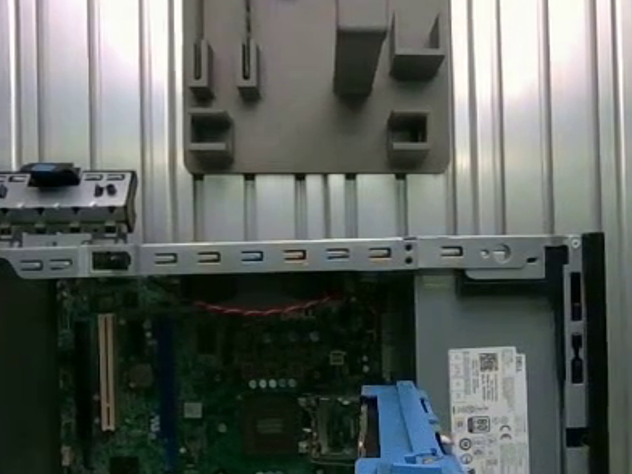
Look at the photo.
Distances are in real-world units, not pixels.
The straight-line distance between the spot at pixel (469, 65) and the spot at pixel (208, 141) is 0.216 meters.
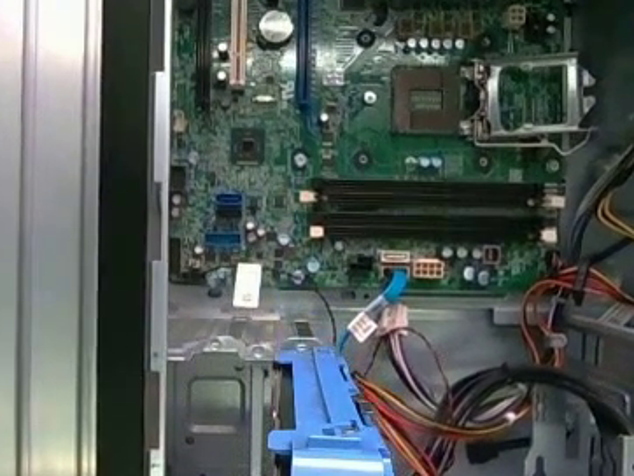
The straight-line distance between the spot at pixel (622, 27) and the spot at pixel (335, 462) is 0.341 meters.
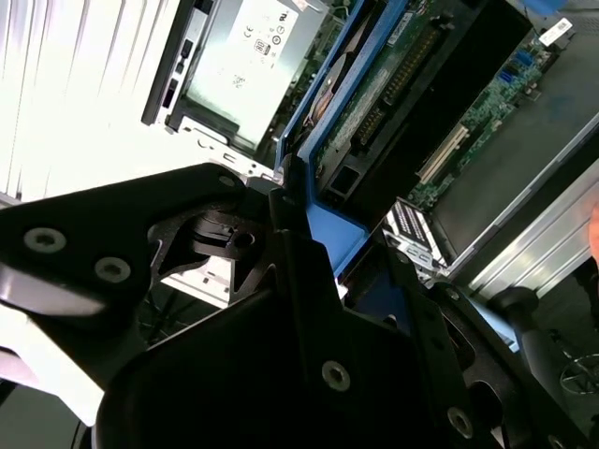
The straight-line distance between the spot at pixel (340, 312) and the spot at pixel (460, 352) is 0.052 meters.
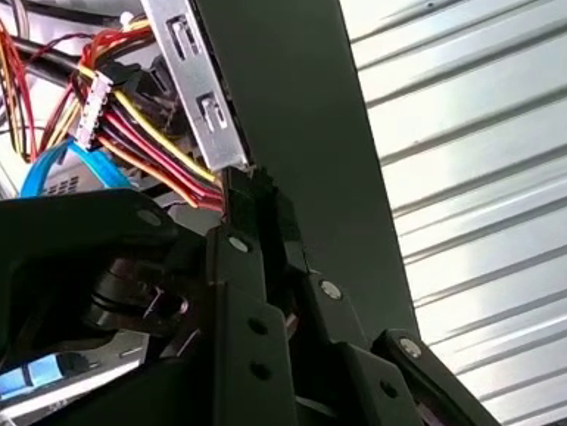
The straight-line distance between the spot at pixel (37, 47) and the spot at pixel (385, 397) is 0.223 meters.
